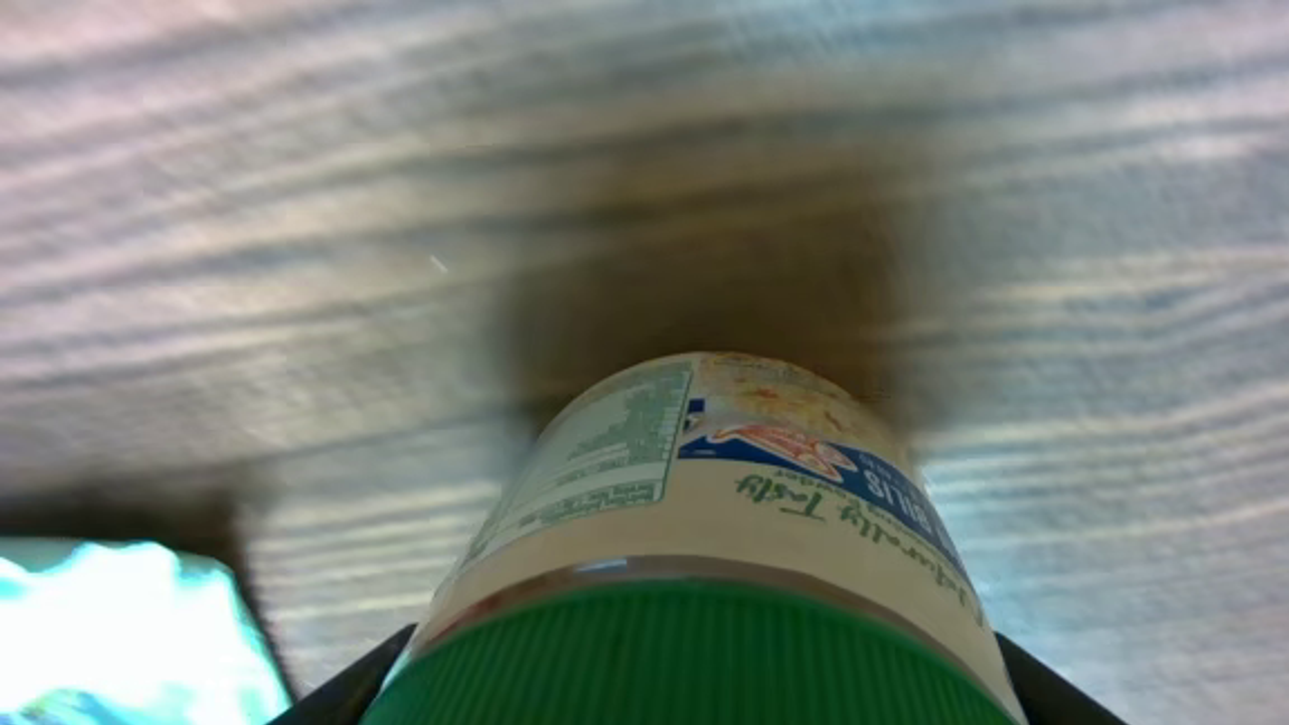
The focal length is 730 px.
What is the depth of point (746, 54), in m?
0.099
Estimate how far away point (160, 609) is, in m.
0.114
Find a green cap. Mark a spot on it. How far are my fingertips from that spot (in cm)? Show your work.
Where the fingertips would meet: pixel (708, 666), depth ≈ 9.5 cm
Green cap: pixel (663, 692), depth ≈ 5.5 cm
Ahead = object depth - fingertip depth = 5.5 - 9.5 = -4.0 cm
Right of the fingertips ≈ -0.3 cm
Down from the fingertips ≈ -1.3 cm
Straight-line distance = √(ahead² + right² + down²) = √((-4.0)² + (-0.3)² + (-1.3)²) = 4.2 cm
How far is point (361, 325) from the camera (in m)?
0.118
